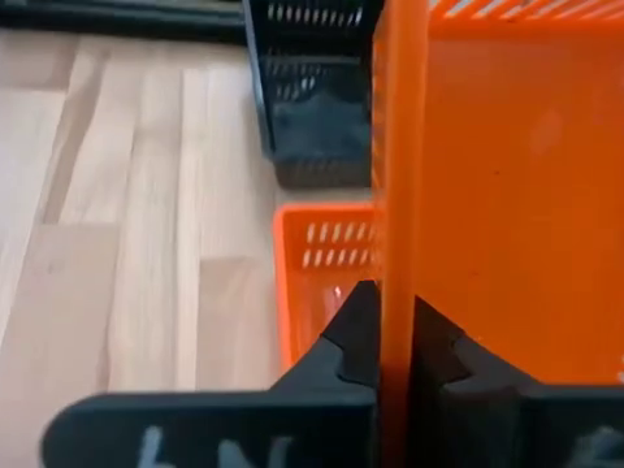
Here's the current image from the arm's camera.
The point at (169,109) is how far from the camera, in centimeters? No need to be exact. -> roughly 29 centimeters
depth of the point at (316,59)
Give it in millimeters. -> roughly 333 millimeters
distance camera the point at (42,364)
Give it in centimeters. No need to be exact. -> roughly 21 centimeters
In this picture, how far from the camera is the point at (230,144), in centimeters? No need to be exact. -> roughly 29 centimeters
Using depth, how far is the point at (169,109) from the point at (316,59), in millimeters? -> roughly 120 millimeters
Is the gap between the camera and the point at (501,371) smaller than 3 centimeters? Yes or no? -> no
